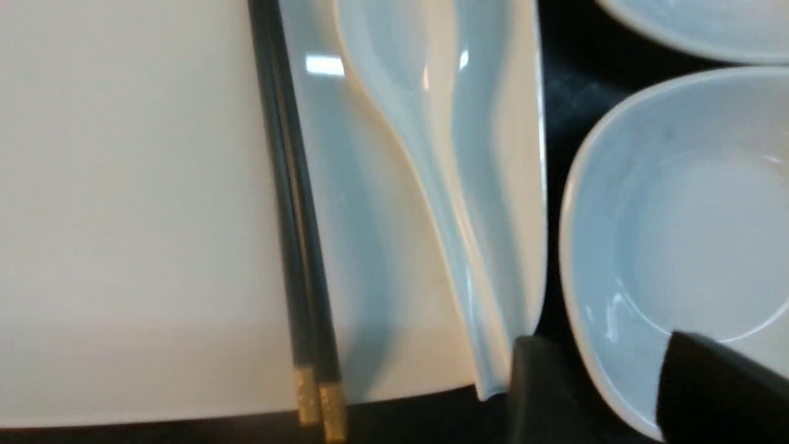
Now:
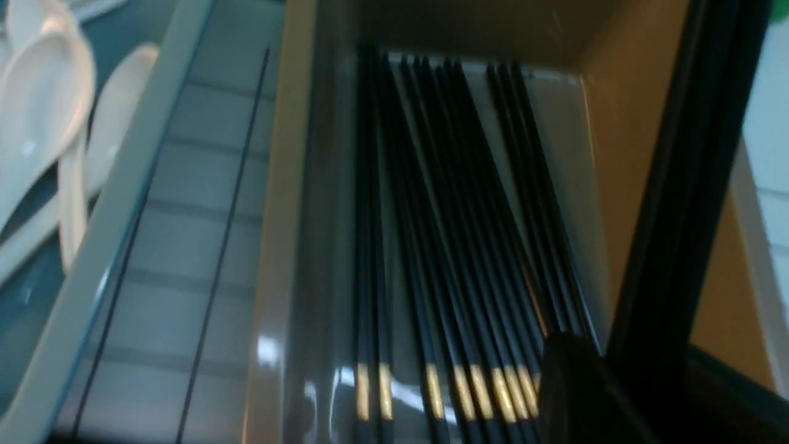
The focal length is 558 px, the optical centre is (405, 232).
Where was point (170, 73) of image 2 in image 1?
out of view
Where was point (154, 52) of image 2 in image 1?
out of view
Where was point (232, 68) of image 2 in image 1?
out of view
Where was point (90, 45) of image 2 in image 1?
out of view
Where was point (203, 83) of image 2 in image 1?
out of view
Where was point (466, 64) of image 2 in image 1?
out of view
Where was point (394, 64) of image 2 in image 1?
out of view
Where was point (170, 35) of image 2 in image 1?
out of view
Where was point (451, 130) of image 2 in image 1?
out of view
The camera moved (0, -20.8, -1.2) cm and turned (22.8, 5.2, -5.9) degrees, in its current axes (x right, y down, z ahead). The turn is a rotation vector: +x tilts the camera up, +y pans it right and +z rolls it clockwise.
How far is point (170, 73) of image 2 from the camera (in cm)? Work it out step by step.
Same point in image 1: out of view, so can't triangulate
Depth by eye: about 23.7 cm
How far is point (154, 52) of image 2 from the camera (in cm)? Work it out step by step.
Same point in image 1: out of view, so can't triangulate
Depth by eye: about 29.3 cm
